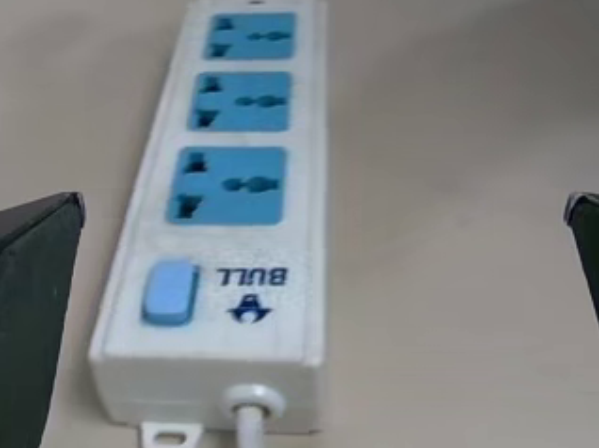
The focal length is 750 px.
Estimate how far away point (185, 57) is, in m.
0.247
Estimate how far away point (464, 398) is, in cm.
18.5
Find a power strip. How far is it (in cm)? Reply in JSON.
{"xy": [211, 313], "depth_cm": 16.8}
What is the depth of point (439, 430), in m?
0.179
